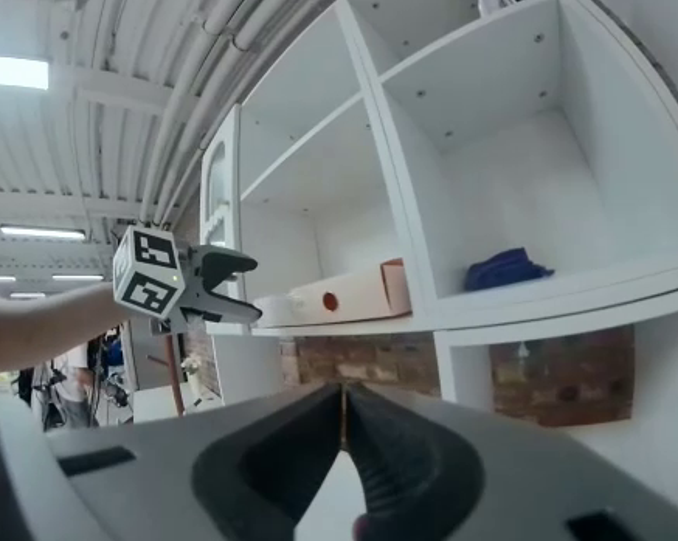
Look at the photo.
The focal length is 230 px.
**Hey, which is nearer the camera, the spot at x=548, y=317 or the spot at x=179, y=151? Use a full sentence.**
Of the spot at x=179, y=151 and the spot at x=548, y=317, the one nearer the lens is the spot at x=548, y=317.

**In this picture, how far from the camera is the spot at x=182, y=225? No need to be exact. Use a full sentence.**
As far as I can tell, the spot at x=182, y=225 is 236 cm from the camera.

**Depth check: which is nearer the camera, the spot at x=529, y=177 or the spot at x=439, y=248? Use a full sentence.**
Depth-wise, of the spot at x=529, y=177 and the spot at x=439, y=248, the nearer is the spot at x=439, y=248.

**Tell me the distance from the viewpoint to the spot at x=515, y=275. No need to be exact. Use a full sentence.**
In camera coordinates, the spot at x=515, y=275 has a depth of 22 cm.

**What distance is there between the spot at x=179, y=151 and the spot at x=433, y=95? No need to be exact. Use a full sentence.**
distance from the spot at x=179, y=151 to the spot at x=433, y=95 is roughly 183 cm

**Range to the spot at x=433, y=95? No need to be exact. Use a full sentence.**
The depth at the spot at x=433, y=95 is 28 cm.

